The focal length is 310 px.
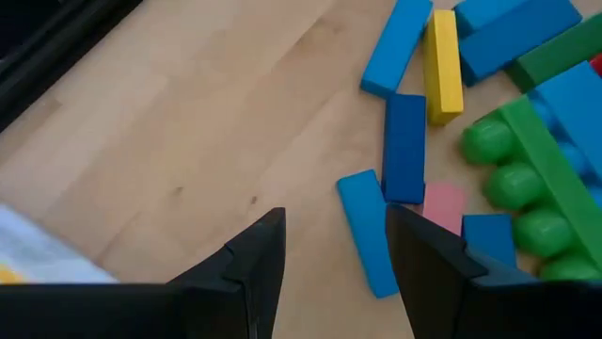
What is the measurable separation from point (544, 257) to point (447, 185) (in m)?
0.08

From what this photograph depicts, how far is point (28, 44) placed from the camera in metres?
0.20

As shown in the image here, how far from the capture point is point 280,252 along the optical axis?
93mm

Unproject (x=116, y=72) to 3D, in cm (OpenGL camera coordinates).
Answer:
(-13.6, 7.3, -22.0)

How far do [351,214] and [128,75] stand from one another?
18.6 cm

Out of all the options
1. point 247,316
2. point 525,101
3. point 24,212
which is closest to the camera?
point 247,316

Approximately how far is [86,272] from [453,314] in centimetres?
21.0

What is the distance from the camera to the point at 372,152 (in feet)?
0.68

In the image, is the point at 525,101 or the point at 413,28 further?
the point at 413,28

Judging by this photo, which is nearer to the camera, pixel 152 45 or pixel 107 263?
pixel 107 263

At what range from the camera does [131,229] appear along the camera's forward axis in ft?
0.66

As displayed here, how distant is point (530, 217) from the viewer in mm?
179

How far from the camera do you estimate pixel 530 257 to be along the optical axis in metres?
0.19

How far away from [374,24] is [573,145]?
15.0cm

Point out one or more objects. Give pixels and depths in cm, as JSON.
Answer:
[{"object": "thin blue bar", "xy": [367, 232], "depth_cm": 18.5}, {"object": "dark blue bar", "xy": [404, 147], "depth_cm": 19.5}]

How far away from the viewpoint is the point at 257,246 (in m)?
0.08

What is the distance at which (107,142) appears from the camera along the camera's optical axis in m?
0.21

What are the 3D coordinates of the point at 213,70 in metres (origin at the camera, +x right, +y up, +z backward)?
(-0.065, 0.074, -0.220)
